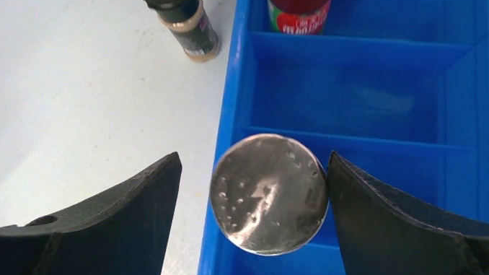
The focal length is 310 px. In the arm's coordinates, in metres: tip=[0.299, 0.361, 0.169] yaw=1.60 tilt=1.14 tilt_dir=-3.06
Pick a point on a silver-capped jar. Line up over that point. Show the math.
Silver-capped jar: at (270, 193)
Where the gripper would land: (252, 162)
Gap right in the image ≈ 0.010 m
Gap up in the image ≈ -0.014 m
Image right, in the arm's axes = (cos(yaw), sin(yaw)) = (cos(1.60), sin(1.60)) = (-0.029, 1.000)
Image up, in the arm's axes = (-sin(yaw), cos(yaw)) = (-1.000, -0.029)
Move = gap right × image right + gap up × image up = 0.010 × (-0.029, 1.000) + (-0.014) × (-1.000, -0.029) = (0.014, 0.010) m
Target = tip + move = (0.299, 0.361) + (0.014, 0.010) = (0.313, 0.371) m
Length of the move = √(0.014² + 0.010²) = 0.017 m
Lined up before moving (within 0.02 m)? 0.017 < 0.02, so yes
